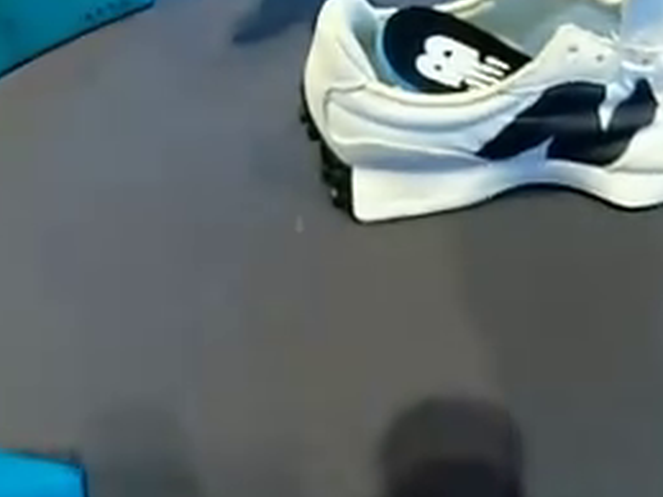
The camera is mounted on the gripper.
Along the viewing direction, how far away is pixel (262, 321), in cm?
It's about 29.9 centimetres away.
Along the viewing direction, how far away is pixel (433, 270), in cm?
It's about 29.1 centimetres away.
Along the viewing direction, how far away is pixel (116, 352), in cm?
It's about 31.3 centimetres away.
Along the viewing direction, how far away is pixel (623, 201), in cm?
It's about 27.7 centimetres away.
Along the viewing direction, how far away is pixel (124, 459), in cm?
It's about 28.2 centimetres away.
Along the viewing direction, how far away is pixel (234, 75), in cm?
It's about 39.6 centimetres away.
